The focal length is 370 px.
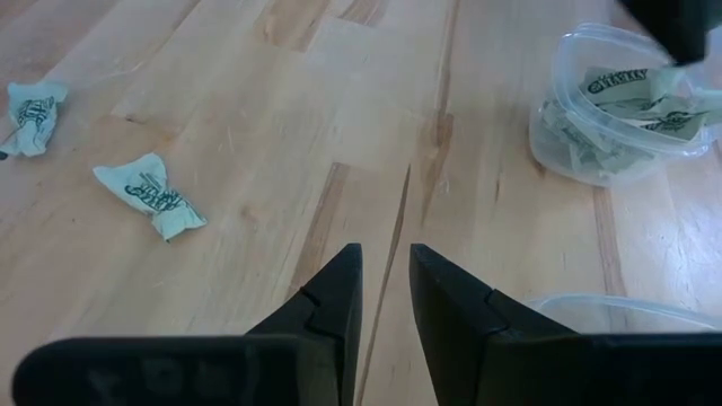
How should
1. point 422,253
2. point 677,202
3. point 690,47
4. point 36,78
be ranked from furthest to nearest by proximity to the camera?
point 677,202
point 36,78
point 690,47
point 422,253

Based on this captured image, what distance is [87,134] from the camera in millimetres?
199

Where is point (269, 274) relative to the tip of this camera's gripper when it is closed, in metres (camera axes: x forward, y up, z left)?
(0.068, -0.017, 0.054)

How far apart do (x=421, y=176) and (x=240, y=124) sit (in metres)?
0.111

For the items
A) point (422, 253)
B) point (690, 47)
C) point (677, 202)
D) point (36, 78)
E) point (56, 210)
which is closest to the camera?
point (422, 253)

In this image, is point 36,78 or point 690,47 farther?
point 36,78

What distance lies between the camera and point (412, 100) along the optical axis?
0.248 metres

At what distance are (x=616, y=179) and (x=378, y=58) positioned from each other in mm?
175

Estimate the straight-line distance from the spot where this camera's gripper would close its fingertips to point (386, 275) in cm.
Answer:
7.9

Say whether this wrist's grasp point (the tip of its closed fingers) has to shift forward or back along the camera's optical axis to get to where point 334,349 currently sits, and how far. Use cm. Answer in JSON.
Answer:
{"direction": "back", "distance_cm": 5.6}

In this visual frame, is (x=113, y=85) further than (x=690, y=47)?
Yes

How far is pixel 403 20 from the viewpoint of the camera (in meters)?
0.289

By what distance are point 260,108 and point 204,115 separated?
32mm

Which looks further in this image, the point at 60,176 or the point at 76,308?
the point at 60,176

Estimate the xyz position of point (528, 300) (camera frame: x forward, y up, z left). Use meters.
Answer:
(0.191, -0.052, -0.088)

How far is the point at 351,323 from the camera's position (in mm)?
67

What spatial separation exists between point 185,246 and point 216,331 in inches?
1.74

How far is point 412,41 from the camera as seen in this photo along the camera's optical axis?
0.914ft

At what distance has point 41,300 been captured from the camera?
15.7 centimetres

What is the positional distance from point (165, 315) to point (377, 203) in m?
0.116

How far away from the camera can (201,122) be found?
214 millimetres

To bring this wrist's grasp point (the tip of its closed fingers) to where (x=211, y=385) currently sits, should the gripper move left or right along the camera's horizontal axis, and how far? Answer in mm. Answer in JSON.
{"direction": "left", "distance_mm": 25}

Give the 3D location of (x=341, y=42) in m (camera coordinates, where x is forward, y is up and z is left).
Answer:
(0.266, 0.115, 0.012)

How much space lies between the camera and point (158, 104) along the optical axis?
216mm

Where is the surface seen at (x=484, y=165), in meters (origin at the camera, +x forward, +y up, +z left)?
(0.230, 0.023, -0.079)

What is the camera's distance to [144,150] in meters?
0.200

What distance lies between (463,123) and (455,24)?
10.6 cm
